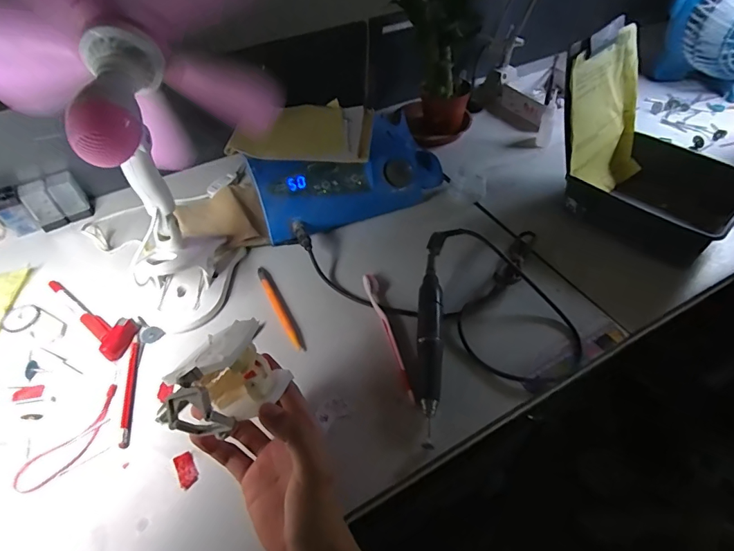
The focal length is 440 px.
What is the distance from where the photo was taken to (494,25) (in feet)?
2.54

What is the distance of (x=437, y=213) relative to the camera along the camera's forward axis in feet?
1.95

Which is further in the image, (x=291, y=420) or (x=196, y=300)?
(x=196, y=300)

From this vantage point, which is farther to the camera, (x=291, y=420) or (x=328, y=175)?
(x=328, y=175)

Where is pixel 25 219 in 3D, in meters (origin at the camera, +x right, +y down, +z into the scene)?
(-0.446, -0.074, 0.571)

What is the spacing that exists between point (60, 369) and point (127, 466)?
143mm

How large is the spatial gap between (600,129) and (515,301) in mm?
260

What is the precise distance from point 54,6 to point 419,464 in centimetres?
57.5

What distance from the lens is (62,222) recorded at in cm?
57.4

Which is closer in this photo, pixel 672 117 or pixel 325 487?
pixel 325 487

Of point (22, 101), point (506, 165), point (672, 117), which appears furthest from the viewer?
point (672, 117)

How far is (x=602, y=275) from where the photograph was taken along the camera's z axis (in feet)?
1.68

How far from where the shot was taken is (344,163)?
0.56 metres

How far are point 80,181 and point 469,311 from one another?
1.789 feet

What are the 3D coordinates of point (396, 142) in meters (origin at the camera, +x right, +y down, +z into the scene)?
(0.041, -0.187, 0.611)

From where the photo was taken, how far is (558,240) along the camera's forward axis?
1.774ft

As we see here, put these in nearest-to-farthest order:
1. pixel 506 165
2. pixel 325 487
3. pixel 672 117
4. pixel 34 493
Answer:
pixel 325 487
pixel 34 493
pixel 506 165
pixel 672 117

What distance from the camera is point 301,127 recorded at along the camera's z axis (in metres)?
0.60

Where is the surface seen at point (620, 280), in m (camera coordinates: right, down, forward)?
(0.294, 0.006, 0.505)

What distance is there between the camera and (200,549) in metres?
0.36

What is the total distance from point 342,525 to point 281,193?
0.37 m

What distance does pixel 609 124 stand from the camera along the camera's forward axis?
57.1 cm

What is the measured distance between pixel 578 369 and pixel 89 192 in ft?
2.17
